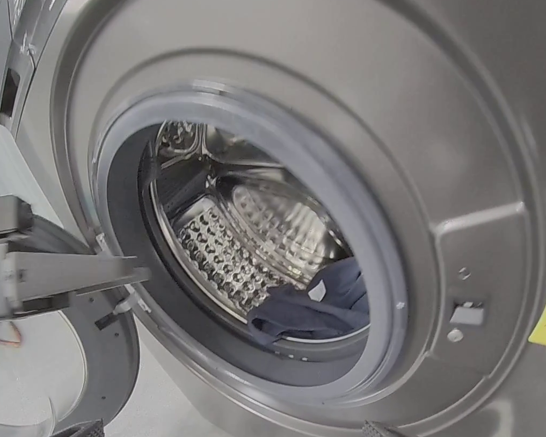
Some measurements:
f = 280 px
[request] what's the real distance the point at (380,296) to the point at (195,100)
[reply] Approx. 15.3 centimetres.
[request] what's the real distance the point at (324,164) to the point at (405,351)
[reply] Approx. 12.9 centimetres.
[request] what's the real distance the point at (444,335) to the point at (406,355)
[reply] Approx. 3.2 centimetres.
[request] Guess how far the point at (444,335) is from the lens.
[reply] Approx. 14.5 centimetres.
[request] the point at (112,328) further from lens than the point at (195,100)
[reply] Yes.
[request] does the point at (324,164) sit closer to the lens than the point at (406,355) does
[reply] Yes.
